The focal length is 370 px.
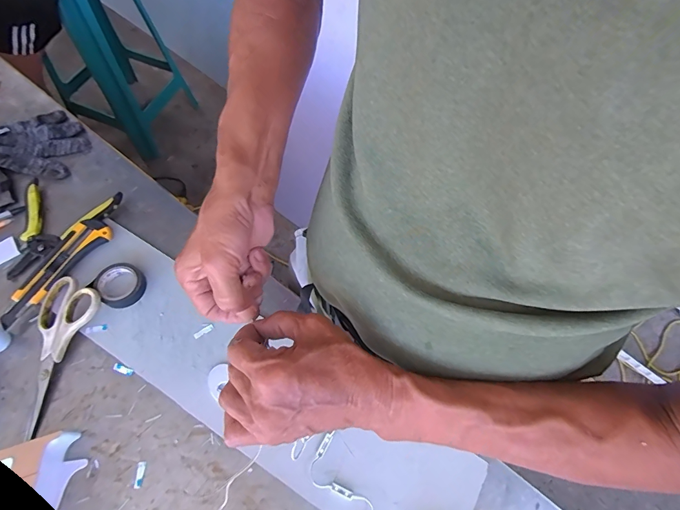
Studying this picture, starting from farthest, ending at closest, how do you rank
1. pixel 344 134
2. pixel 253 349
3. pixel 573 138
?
pixel 344 134 > pixel 253 349 > pixel 573 138

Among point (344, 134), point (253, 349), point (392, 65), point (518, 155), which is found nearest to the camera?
point (518, 155)

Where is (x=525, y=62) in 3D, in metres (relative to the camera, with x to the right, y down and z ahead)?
(0.080, -0.083, 0.161)

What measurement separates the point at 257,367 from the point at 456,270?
0.483 feet

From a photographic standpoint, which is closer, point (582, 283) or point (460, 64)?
point (460, 64)

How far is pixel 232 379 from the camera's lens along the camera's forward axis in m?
0.27

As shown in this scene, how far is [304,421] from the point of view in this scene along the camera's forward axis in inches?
9.82

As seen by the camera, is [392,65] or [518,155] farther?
[392,65]

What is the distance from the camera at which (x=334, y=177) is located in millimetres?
290

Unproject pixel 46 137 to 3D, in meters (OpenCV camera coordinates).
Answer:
(-0.474, -0.190, 0.602)

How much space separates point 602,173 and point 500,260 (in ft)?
0.30

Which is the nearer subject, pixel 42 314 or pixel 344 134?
pixel 344 134

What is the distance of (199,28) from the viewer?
161.0 centimetres

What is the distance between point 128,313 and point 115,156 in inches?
10.85

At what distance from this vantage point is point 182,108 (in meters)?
1.70

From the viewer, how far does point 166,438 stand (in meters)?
0.43

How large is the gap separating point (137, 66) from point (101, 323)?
5.606 ft

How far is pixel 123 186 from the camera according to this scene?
57.8 centimetres

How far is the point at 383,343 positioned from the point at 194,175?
143.1cm

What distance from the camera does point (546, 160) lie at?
0.18 m

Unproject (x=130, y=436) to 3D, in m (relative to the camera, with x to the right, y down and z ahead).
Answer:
(-0.240, 0.208, 0.428)

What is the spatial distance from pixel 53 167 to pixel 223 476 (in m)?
0.52

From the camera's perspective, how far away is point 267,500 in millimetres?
410
